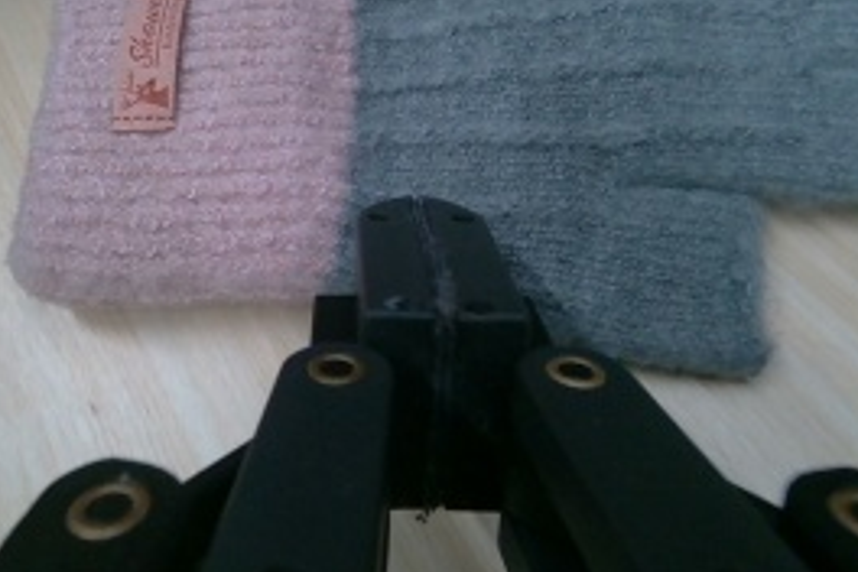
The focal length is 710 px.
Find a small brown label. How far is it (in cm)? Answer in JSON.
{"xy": [151, 56], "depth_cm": 12.9}
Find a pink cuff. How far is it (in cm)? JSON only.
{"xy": [183, 102], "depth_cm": 12.5}
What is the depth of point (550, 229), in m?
0.095
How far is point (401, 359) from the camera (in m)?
0.072
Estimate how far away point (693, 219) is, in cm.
9.3
